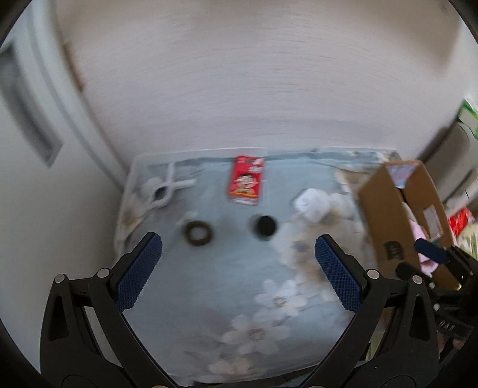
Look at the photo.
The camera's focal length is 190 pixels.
the white clip at x=162, y=191 depth (from camera) - 33.2cm.
the blue floral cloth at x=233, y=283 depth (from camera) - 24.4cm.
the cardboard box at x=385, y=215 depth (from camera) - 24.9cm.
the red snack box at x=246, y=180 depth (from camera) - 32.6cm.
the white packet at x=312, y=204 depth (from camera) - 31.0cm.
the black cap at x=265, y=225 depth (from camera) - 29.2cm.
the blue floral cloth at x=233, y=283–the cardboard box at x=385, y=215 distance - 28.1cm.
